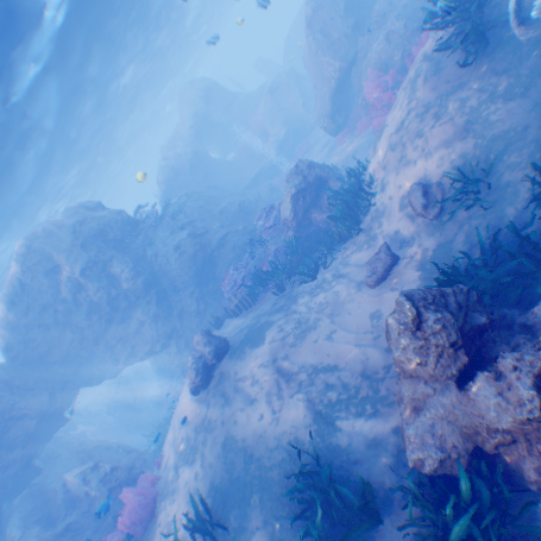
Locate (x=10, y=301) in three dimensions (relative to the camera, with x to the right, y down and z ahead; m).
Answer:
(-10.37, 1.24, 16.04)

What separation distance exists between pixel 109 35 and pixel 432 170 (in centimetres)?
1897

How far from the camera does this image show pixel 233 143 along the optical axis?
37059mm

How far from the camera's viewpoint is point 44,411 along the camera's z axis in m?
15.4

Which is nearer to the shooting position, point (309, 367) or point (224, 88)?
point (309, 367)

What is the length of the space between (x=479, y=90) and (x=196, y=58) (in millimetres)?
48104

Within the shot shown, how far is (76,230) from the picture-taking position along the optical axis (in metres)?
17.2

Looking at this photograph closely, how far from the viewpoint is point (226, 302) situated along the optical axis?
50.8 ft

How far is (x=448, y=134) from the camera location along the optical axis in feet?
29.5

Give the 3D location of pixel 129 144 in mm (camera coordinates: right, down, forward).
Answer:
(-14561, -13125, 40694)

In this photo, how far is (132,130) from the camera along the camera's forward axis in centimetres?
3829

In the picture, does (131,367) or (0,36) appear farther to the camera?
(131,367)

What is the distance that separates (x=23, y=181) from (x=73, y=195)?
11.5 m

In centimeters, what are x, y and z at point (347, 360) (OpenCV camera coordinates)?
(180, 208, 865)

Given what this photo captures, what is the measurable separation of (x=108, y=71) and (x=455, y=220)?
22569 mm

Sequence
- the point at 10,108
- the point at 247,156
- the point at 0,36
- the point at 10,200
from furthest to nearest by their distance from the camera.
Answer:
the point at 247,156 → the point at 10,200 → the point at 10,108 → the point at 0,36

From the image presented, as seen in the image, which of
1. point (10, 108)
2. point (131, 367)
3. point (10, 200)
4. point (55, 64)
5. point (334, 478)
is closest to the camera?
point (334, 478)

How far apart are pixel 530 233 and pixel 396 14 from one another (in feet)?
46.8

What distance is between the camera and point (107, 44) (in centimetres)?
2059

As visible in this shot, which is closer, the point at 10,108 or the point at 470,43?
the point at 470,43

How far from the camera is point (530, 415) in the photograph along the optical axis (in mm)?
4338

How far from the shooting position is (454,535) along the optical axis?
4.78 meters

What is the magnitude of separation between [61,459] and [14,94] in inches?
549
